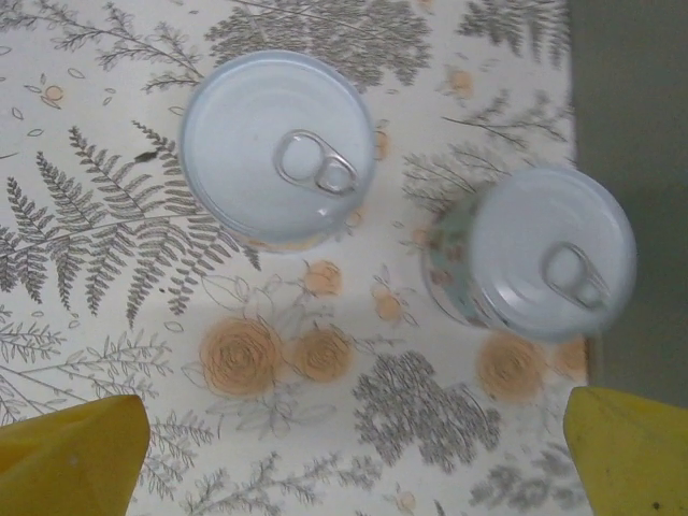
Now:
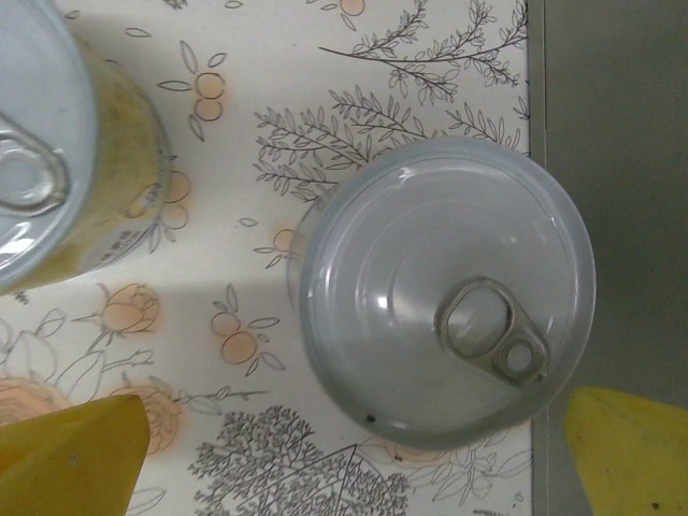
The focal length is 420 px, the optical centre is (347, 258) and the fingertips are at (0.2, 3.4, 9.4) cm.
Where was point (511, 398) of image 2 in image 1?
[584, 316]
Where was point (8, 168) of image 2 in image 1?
[331, 173]
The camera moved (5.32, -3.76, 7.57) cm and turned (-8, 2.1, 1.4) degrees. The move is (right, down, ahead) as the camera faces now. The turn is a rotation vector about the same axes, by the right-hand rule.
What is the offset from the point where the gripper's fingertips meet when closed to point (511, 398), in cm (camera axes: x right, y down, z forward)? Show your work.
Same point in image 1: (584, 316)
Lens distortion: small
Without the rotation = (584, 316) rotated by (8, -2.1, -1.4) degrees = (563, 251)
Shift in y = 251 - 398 = -147 px
Pixels from centre = 251 - 258 = -7 px
Depth = (focal length * move down - pixels from centre * move ahead) / shift = (420 * (-3.76) - (-7) * 7.57) / (-147) = (-1579.2 - (-52.99)) / (-147) = -1526.21 / (-147) = 10.4 cm
Right of the camera = (x - centre x) * depth / focal length = (511 - 347) * 10.4 / 420 = 4.1 cm
Down from the camera = (y - centre y) * depth / focal length = (398 - 258) * 10.4 / 420 = 3.5 cm
From the fingertips = (right, down, depth) - fingertips = (4.1, 3.5, 10.4) - (0.2, 3.4, 9.4) = (3.9, 0.1, 1.0) cm
Is that point where the fingertips would close? maybe
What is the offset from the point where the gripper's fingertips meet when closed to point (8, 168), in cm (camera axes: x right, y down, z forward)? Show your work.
Same point in image 1: (331, 173)
Lens distortion: small
Without the rotation = (331, 173) rotated by (8, -2.1, -1.4) degrees = (312, 110)
Shift in x = 312 - 8 = 304 px
Pixels from centre = 312 - 347 = -35 px
Depth = (focal length * move right - pixels from centre * move ahead) / shift = (420 * 5.32 - (-35) * 7.57) / 304 = (2234.4 - (-264.95)) / 304 = 2499.35 / 304 = 8.2 cm
Right of the camera = (x - centre x) * depth / focal length = (8 - 347) * 8.2 / 420 = -6.6 cm
Down from the camera = (y - centre y) * depth / focal length = (168 - 258) * 8.2 / 420 = -1.8 cm
From the fingertips = (right, down, depth) - fingertips = (-6.6, -1.8, 8.2) - (0.2, 3.4, 9.4) = (-6.8, -5.2, -1.2) cm
Is that point where the fingertips would close? no
